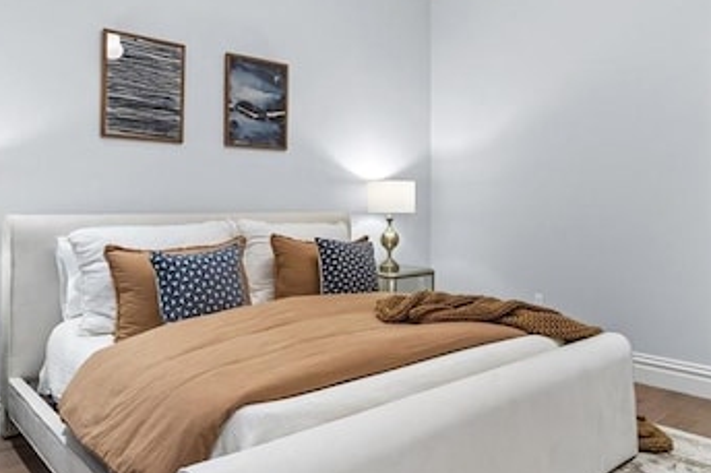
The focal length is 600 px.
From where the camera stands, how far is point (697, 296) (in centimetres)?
333

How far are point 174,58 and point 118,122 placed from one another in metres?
0.50

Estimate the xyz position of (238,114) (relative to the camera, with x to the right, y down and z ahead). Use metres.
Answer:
(-0.72, -0.78, 3.93)

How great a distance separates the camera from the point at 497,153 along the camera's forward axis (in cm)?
448

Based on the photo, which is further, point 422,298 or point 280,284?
point 280,284

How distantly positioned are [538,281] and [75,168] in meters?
2.98

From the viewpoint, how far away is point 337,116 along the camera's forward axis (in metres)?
4.44

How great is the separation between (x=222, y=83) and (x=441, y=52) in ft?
6.36

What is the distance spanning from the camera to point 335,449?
1.54 metres

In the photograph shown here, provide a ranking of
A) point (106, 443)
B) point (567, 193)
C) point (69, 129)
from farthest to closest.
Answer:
point (567, 193)
point (69, 129)
point (106, 443)

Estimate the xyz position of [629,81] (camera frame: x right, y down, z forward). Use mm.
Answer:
(1753, -990, 3597)

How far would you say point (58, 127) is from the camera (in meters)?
3.31

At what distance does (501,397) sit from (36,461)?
7.01ft

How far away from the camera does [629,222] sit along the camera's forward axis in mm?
3651

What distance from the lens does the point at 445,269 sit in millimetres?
4954

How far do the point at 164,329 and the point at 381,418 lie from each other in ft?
3.73

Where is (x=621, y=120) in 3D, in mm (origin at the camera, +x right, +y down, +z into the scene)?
(1723, -749, 3659)

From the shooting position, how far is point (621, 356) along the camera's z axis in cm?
243

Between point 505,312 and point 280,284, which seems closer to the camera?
point 505,312

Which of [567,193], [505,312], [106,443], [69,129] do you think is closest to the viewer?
[106,443]

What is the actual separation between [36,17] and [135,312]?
163 cm

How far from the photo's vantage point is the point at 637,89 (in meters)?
3.56

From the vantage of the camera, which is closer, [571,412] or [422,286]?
[571,412]
